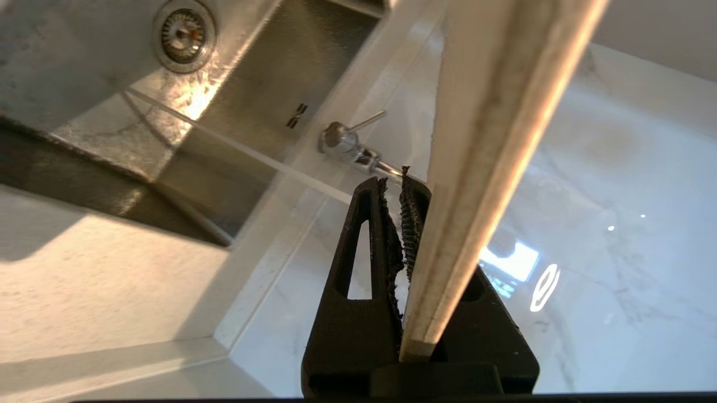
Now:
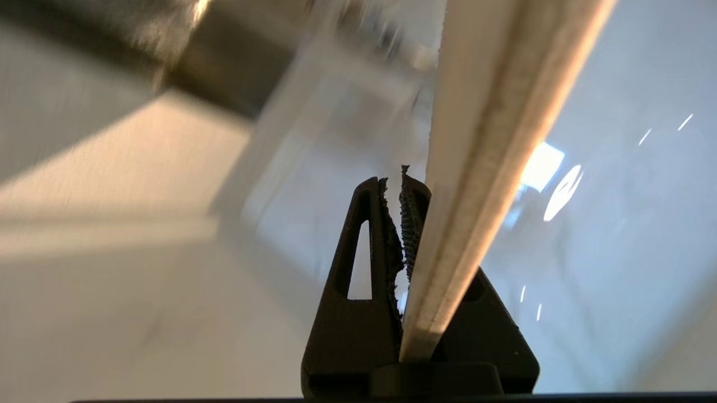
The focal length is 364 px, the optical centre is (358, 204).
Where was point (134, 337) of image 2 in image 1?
out of view
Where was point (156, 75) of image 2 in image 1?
[133, 192]
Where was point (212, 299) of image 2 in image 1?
out of view
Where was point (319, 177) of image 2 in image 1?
[300, 292]
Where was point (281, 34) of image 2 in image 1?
[264, 152]
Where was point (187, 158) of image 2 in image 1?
[156, 282]
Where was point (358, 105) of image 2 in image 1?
[341, 217]
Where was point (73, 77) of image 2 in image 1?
[35, 210]
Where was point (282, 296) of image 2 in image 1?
out of view
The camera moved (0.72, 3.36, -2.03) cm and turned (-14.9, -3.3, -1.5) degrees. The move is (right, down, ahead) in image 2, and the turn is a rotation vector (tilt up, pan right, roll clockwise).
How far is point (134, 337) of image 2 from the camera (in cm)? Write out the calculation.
Match in image 1: out of view, so can't triangulate
Depth by eye: about 32.3 cm
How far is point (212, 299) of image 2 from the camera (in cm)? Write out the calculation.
Match in image 1: out of view, so can't triangulate
Depth by eye: about 43.9 cm
